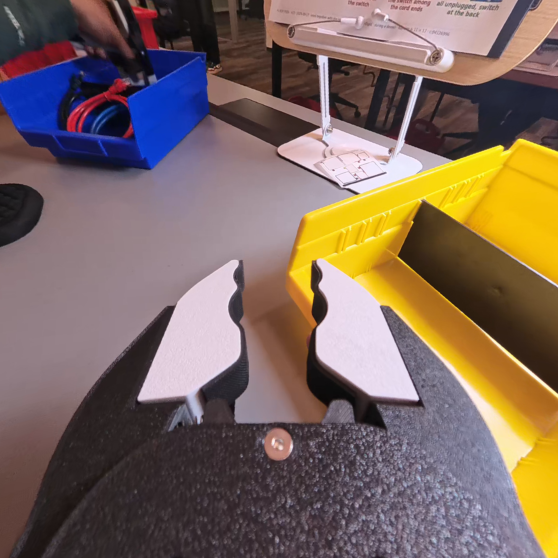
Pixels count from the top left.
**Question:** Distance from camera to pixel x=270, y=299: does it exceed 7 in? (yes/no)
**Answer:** yes

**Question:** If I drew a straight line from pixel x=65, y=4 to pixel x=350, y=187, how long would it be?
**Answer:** approx. 18.8 in

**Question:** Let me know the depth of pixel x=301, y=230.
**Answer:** approx. 6.8 in

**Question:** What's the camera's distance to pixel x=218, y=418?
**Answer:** approx. 2.3 in

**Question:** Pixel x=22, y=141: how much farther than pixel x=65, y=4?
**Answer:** approx. 4.8 in

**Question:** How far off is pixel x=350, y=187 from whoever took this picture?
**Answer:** approx. 14.6 in

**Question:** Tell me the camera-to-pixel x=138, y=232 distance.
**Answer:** approx. 12.1 in

